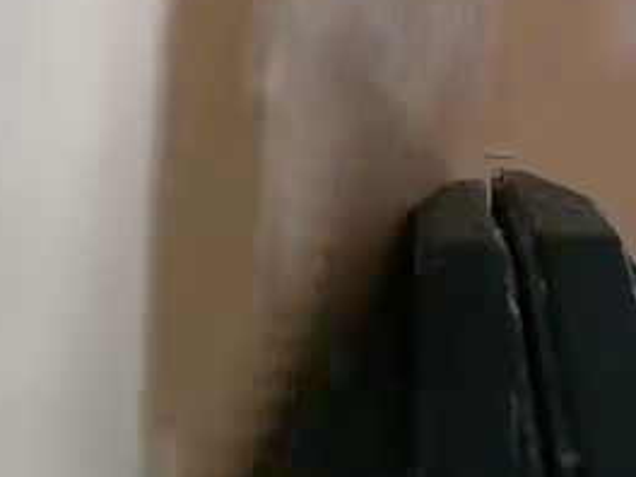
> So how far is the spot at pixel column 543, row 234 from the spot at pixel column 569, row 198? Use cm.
1.2 centimetres.
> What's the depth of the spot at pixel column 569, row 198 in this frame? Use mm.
83 millimetres.
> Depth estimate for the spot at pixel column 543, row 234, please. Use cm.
7.4 centimetres.
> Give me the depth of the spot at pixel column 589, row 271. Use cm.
6.9 centimetres.
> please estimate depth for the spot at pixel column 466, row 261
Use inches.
3.0 inches.
